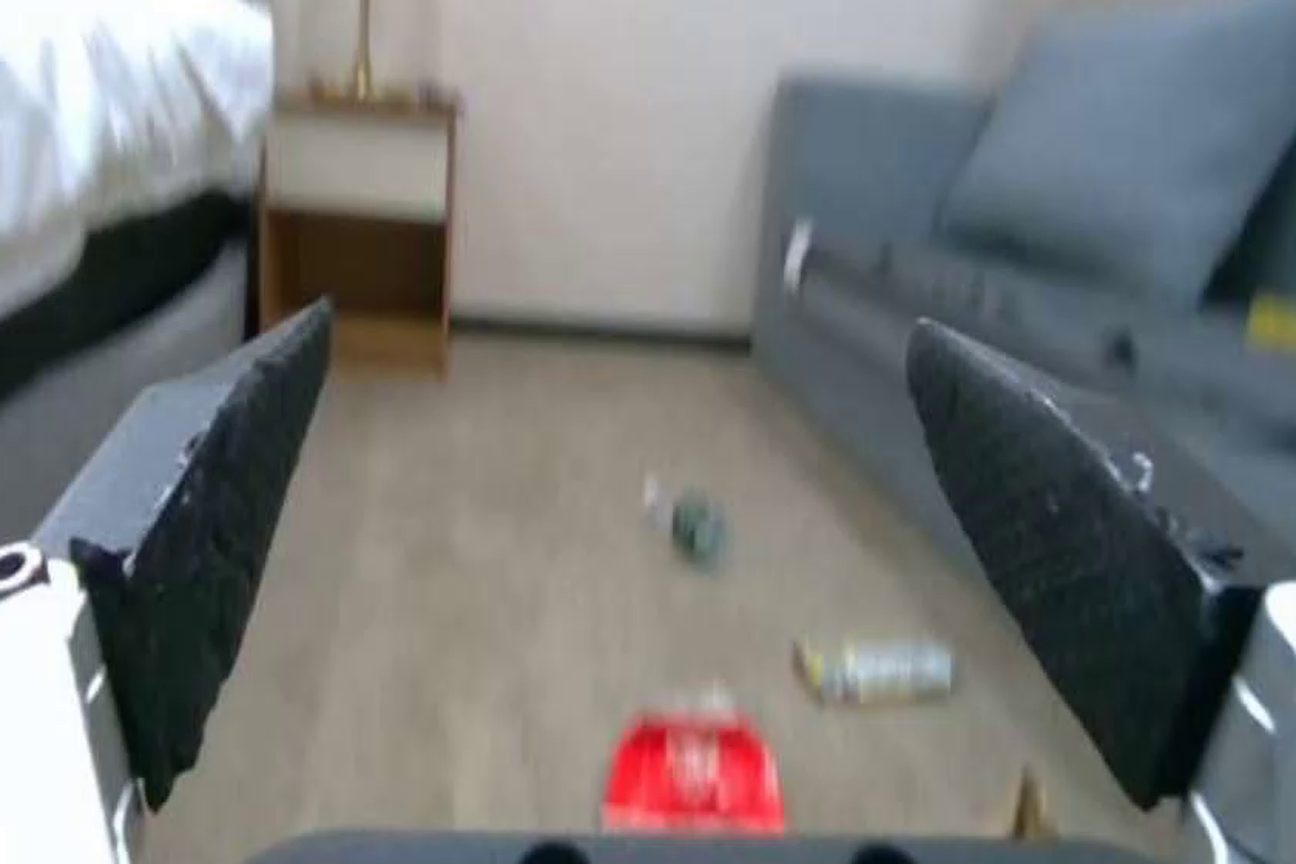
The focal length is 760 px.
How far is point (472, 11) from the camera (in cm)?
185.7
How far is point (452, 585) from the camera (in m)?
0.99
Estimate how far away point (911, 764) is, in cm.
79.1
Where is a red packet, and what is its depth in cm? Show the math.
Pixel: (693, 778)
Edge pixels: (610, 765), (776, 771)
Span in the image = √((776 - 610)² + (771 - 765)²) = 166 px
True span ≈ 15.2 cm
Depth = focal length × true span / span in the image = 760 × 15.2 / 166 = 69.6 cm
